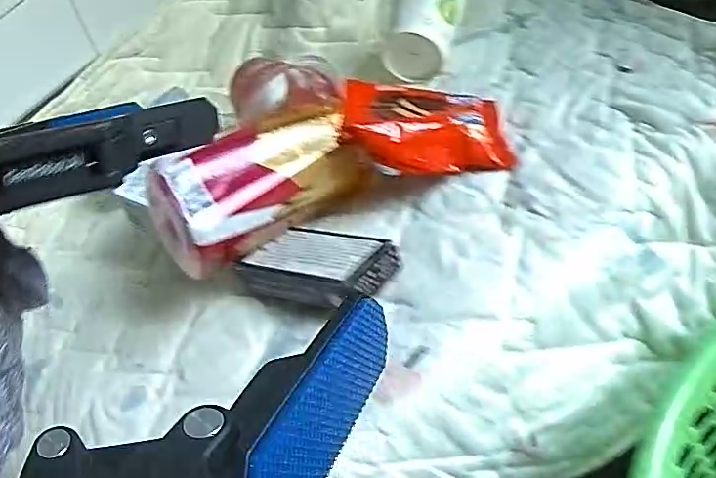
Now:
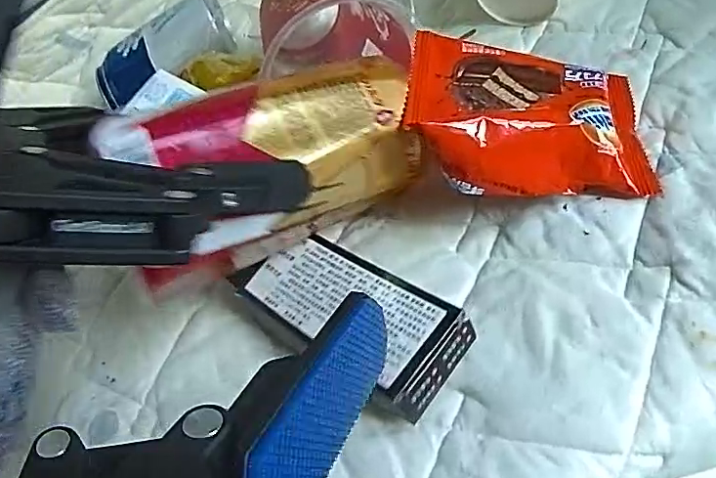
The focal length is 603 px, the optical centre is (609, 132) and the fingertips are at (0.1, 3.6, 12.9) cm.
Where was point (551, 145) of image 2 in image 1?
[441, 138]
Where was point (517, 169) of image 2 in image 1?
[420, 156]
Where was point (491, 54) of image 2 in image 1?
[397, 90]
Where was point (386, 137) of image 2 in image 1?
[336, 150]
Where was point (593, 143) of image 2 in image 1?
[469, 135]
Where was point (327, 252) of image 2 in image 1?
[301, 230]
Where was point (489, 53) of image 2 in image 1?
[396, 90]
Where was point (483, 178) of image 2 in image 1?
[398, 162]
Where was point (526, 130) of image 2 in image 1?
[423, 129]
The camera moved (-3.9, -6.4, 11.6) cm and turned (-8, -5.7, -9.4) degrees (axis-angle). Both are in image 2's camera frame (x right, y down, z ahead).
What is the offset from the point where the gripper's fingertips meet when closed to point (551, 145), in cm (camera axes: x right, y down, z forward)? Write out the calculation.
In image 1: (441, 138)
Lens distortion: small
With the camera's turn undone = (441, 138) rotated by (8, 5.7, 9.4) degrees = (511, 32)
Disparity in y = 32 - 145 = -113 px
Pixels from centre = 32 - 132 = -100 px
Depth = (focal length * move down - pixels from centre * move ahead) / disparity = (603 * (-6.4) - (-100) * 11.6) / (-113) = (-3859.2 - (-1160)) / (-113) = -2699.2 / (-113) = 23.9 cm
Right of the camera = (x - centre x) * depth / focal length = (551 - 609) * 23.9 / 603 = -2.3 cm
Down from the camera = (y - centre y) * depth / focal length = (145 - 132) * 23.9 / 603 = 0.5 cm
From the fingertips = (right, down, depth) - fingertips = (-2.3, 0.5, 23.9) - (0.1, 3.6, 12.9) = (-2.4, -3.1, 11.0) cm
Would closing now pinch that exact spot? no
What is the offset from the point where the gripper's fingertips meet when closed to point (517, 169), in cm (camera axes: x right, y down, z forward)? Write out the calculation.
In image 1: (420, 156)
Lens distortion: small
With the camera's turn undone = (420, 156) rotated by (8, 5.7, 9.4) degrees = (488, 46)
Disparity in y = 46 - 169 = -123 px
Pixels from centre = 46 - 132 = -86 px
Depth = (focal length * move down - pixels from centre * move ahead) / disparity = (603 * (-6.4) - (-86) * 11.6) / (-123) = (-3859.2 - (-997.6)) / (-123) = -2861.6 / (-123) = 23.3 cm
Right of the camera = (x - centre x) * depth / focal length = (517 - 609) * 23.3 / 603 = -3.6 cm
Down from the camera = (y - centre y) * depth / focal length = (169 - 132) * 23.3 / 603 = 1.4 cm
From the fingertips = (right, down, depth) - fingertips = (-3.6, 1.4, 23.3) - (0.1, 3.6, 12.9) = (-3.7, -2.2, 10.4) cm
Would closing now pinch that exact spot? no
